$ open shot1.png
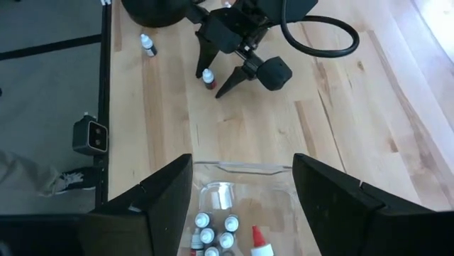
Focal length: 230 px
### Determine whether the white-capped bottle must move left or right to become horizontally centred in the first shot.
Right.

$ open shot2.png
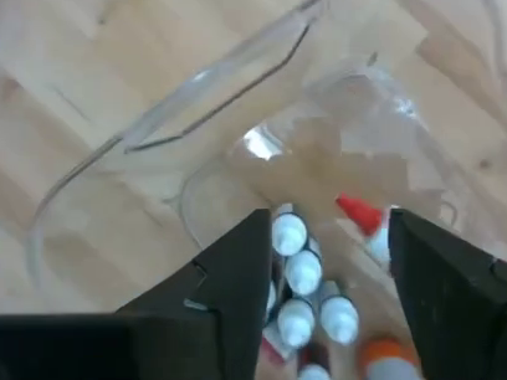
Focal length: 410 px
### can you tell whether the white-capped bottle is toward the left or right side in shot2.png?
Right.

